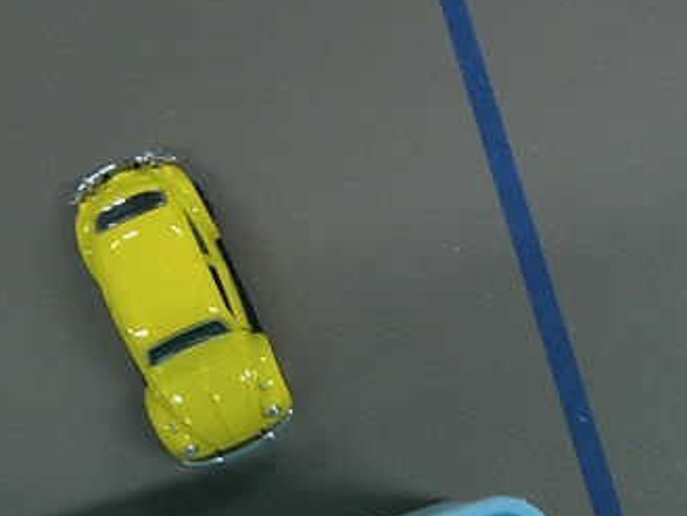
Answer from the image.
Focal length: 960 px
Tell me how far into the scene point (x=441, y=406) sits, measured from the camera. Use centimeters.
34.7 centimetres
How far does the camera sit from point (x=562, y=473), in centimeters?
34.3 centimetres
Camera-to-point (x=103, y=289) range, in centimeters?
34.1 centimetres
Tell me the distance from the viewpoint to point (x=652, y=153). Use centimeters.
35.5 centimetres
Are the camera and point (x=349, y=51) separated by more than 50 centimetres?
nope
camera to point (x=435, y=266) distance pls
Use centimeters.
35.3 centimetres
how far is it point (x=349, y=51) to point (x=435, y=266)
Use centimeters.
8.7 centimetres
